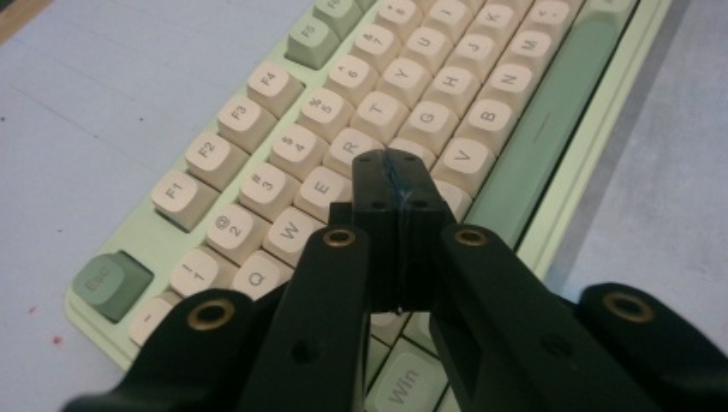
- farther from camera (the spot at (212, 66) vs the spot at (196, 275)): spot at (212, 66)
- Distance (the spot at (196, 275), the spot at (450, 273)) (millimetres): 87
- the spot at (236, 26) observed depth (millimetres): 232
- the spot at (490, 210) distance from lens (millimetres): 120
- shallower of the spot at (562, 179) and the spot at (102, 213): spot at (562, 179)
- the spot at (450, 273) distance from viewpoint (millimetres): 74
- estimated 3D distance, the spot at (562, 179) to the spot at (102, 213) (millimetres): 209
- Euclidean the spot at (236, 26)–the spot at (212, 66) (millimetres): 33
